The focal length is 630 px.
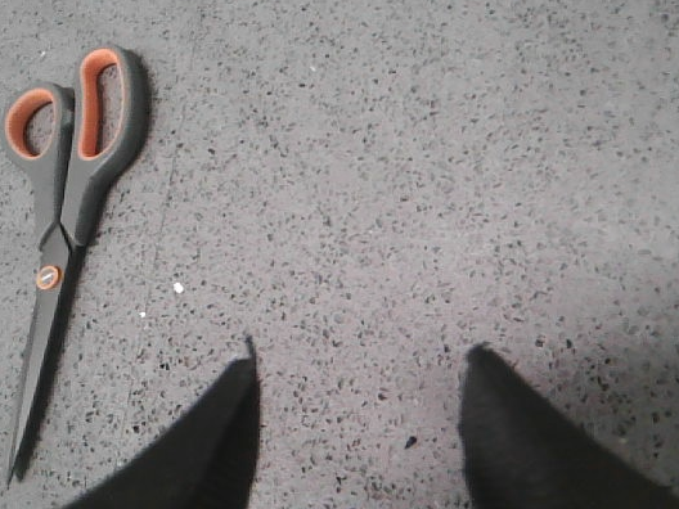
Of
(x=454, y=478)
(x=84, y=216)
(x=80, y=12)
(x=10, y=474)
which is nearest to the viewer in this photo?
(x=454, y=478)

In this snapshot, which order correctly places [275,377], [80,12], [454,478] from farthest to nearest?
1. [80,12]
2. [275,377]
3. [454,478]

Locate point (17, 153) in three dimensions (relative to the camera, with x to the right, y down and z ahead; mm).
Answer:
(-156, -49, 313)

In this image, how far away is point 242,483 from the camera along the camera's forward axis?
96 millimetres

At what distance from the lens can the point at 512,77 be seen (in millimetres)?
246

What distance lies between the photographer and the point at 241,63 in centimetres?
29.8

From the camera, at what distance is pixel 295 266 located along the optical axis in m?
0.249

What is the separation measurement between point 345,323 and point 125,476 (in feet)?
0.515

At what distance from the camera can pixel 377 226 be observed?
243 mm

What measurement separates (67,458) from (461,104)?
20.7cm

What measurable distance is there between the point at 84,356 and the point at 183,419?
195 millimetres

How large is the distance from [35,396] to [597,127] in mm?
241

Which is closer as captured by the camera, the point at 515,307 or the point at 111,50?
the point at 515,307

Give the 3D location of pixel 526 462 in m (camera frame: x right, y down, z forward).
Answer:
(0.023, 0.026, 0.079)

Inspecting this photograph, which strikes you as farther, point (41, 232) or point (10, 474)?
point (41, 232)

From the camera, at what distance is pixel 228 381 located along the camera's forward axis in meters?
0.102

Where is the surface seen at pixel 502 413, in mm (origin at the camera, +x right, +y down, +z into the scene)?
(23, 22, 89)

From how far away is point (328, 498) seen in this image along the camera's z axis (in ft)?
0.701

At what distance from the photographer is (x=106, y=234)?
28.8 centimetres

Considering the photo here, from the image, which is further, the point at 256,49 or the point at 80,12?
the point at 80,12

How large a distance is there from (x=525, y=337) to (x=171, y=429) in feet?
0.483

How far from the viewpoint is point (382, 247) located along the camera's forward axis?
0.783 feet

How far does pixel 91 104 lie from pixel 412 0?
0.531 feet
